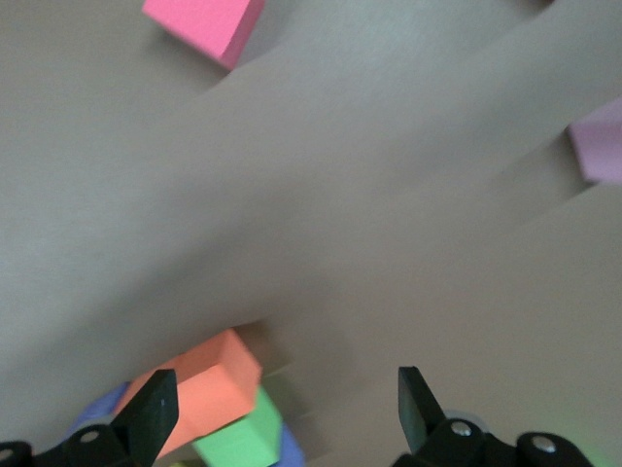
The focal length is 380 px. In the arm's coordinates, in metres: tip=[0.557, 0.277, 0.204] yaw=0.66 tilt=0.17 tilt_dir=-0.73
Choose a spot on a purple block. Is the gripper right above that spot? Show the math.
Purple block: at (595, 133)
Going straight down, the gripper lands at: (292, 237)
Error right in the picture ≈ 0.267 m
Error up in the picture ≈ 0.095 m
Picture right, in the arm's axes = (cos(yaw), sin(yaw)) = (cos(0.66), sin(0.66)) = (0.790, 0.613)
Picture up, in the arm's axes = (-sin(yaw), cos(yaw)) = (-0.613, 0.790)
Move = error right × picture right + error up × picture up = 0.267 × (0.790, 0.613) + 0.095 × (-0.613, 0.790) = (0.153, 0.239) m
Goal = tip + move = (0.557, 0.277) + (0.153, 0.239) = (0.710, 0.516) m
Distance to move = √(0.153² + 0.239²) = 0.284 m
Lined up (within 0.02 m)? 0.284 ≥ 0.02, so no
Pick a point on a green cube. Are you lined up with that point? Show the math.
Green cube: at (249, 442)
Going straight down, the gripper lands at: (292, 237)
Error right in the picture ≈ -0.046 m
Error up in the picture ≈ -0.183 m
Picture right, in the arm's axes = (cos(yaw), sin(yaw)) = (cos(0.66), sin(0.66)) = (0.790, 0.613)
Picture up, in the arm's axes = (-sin(yaw), cos(yaw)) = (-0.613, 0.790)
Move = error right × picture right + error up × picture up = -0.046 × (0.790, 0.613) + (-0.183) × (-0.613, 0.790) = (0.076, -0.173) m
Goal = tip + move = (0.557, 0.277) + (0.076, -0.173) = (0.633, 0.104) m
Distance to move = √(0.076² + (-0.173)²) = 0.189 m
Lined up (within 0.02 m)? 0.189 ≥ 0.02, so no
